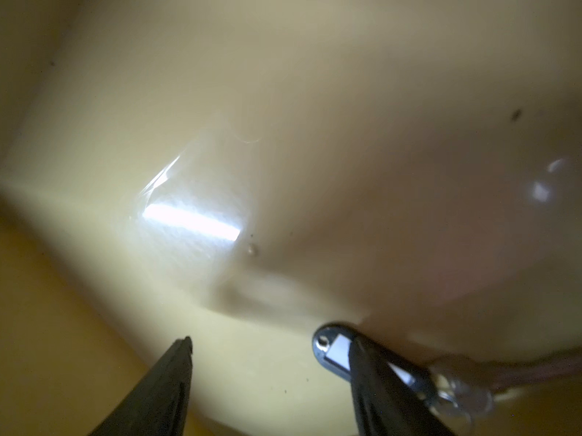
<question>Is the black-tagged key at (x=332, y=351) within 1.1 cm of the gripper's line of approach? Yes or no?</question>
<answer>no</answer>
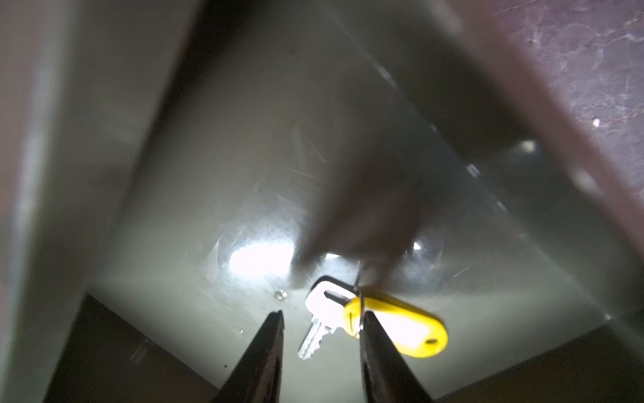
<question>Is the oblong yellow plastic tag at (x=393, y=324) within 2 cm of the gripper's line of approach? Yes or no?</question>
<answer>no</answer>
